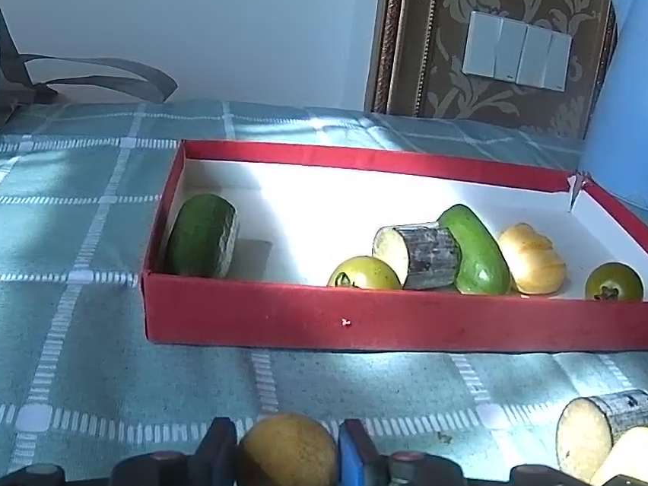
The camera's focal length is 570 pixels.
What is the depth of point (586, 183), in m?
0.404
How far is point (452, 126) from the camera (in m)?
0.635
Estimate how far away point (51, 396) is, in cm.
19.9
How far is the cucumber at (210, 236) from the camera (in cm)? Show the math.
Actual size ≈ 3.1 cm
Edge pixels: (171, 230), (235, 240)
Size in pixels = √((235 − 171)² + (240 − 230)²) = 65 px
Distance = focal length × actual size ÷ size in pixels = 570 × 3.1 ÷ 65 = 27.2 cm
